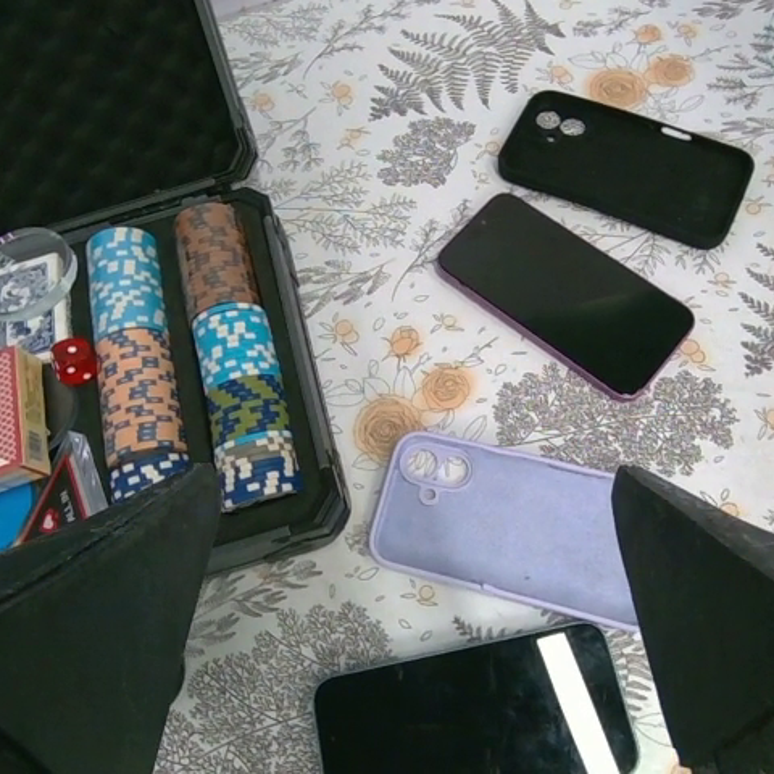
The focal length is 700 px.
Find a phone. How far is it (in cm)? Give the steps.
Pixel: (500, 708)
Opposite edges: (315, 699), (623, 699)
Apparent size = 623 - 315 = 308 px
Physical size ≈ 14.6 cm
Depth = focal length * physical size / apparent size = 700 * 14.6 / 308 = 33.2 cm
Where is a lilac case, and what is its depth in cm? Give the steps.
Pixel: (505, 532)
Opposite edges: (499, 596), (536, 457)
Apparent size = sqrt((536 - 499)^2 + (596 - 457)^2) = 144 px
Physical size ≈ 7.6 cm
Depth = focal length * physical size / apparent size = 700 * 7.6 / 144 = 36.9 cm
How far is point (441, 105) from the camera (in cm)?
48.4
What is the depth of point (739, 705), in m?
0.090
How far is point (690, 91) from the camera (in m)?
0.470
